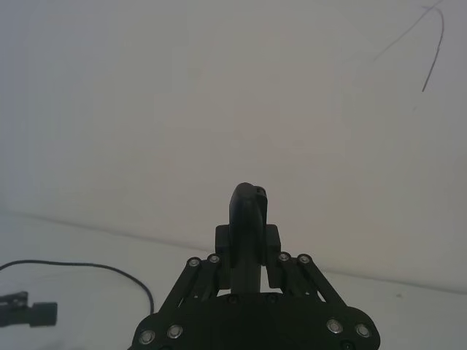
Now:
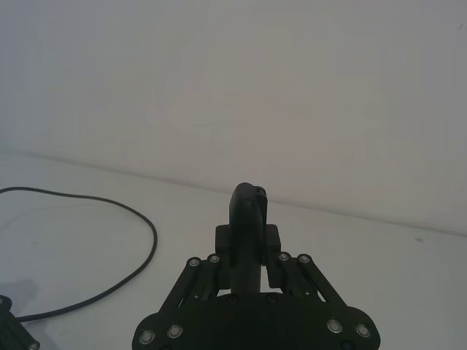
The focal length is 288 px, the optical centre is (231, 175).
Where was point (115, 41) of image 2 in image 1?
[112, 118]
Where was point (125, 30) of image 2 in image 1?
[122, 109]
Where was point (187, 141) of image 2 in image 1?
[179, 204]
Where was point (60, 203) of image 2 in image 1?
[59, 273]
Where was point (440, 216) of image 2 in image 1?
[418, 268]
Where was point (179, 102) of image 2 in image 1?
[171, 170]
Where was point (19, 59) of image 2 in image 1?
[22, 133]
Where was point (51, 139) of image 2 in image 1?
[49, 204]
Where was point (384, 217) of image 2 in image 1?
[368, 270]
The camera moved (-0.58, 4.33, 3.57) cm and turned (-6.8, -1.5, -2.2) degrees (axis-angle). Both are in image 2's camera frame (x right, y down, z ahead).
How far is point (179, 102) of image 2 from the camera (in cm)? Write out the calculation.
In image 1: (171, 170)
Lens distortion: small
Corrected for the turn = (171, 170) rotated by (6.8, 1.5, 2.2) degrees = (179, 134)
Shift in y = 134 - 102 = 32 px
Pixels from centre = 134 - 175 = -41 px
Depth = (focal length * move down - pixels from centre * move ahead) / shift = (288 * 4.33 - (-41) * 3.57) / 32 = (1247.04 - (-146.37)) / 32 = 1393.41 / 32 = 43.5 cm
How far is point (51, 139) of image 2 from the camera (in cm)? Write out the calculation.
In image 1: (49, 204)
Lens distortion: small
Corrected for the turn = (49, 204) rotated by (6.8, 1.5, 2.2) degrees = (60, 163)
Shift in y = 163 - 139 = 24 px
Pixels from centre = 163 - 175 = -12 px
Depth = (focal length * move down - pixels from centre * move ahead) / shift = (288 * 4.33 - (-12) * 3.57) / 24 = (1247.04 - (-42.84)) / 24 = 1289.88 / 24 = 53.7 cm
